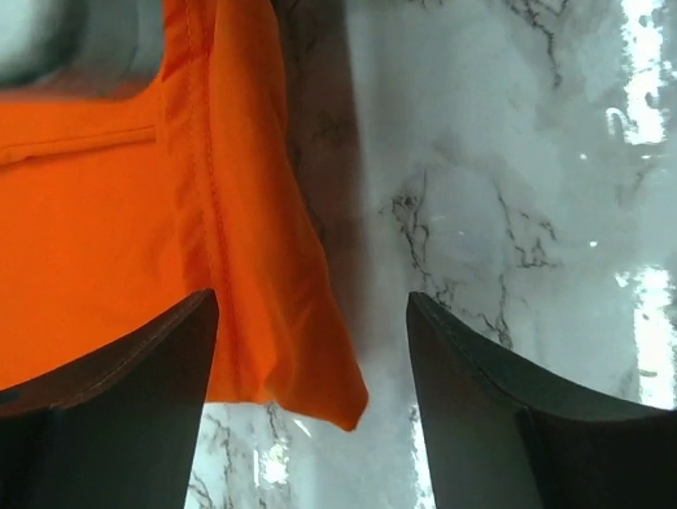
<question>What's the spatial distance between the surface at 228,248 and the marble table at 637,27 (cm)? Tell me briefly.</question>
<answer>The distance is about 15 centimetres.</answer>
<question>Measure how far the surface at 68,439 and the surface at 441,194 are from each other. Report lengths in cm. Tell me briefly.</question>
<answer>roughly 15 centimetres</answer>
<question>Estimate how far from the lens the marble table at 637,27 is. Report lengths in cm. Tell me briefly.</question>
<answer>About 16 centimetres.</answer>
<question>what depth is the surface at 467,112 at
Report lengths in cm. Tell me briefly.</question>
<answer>The surface at 467,112 sits about 18 centimetres away.</answer>
